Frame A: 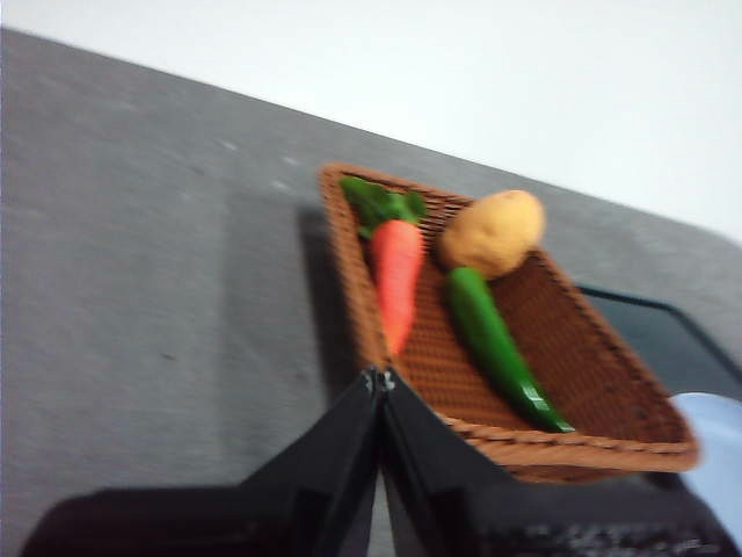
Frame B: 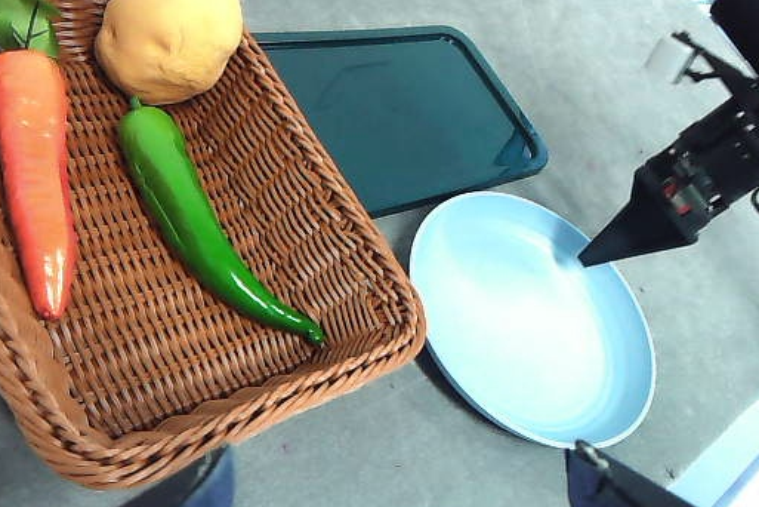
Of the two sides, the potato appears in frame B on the left.
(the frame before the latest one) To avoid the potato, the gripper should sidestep left.
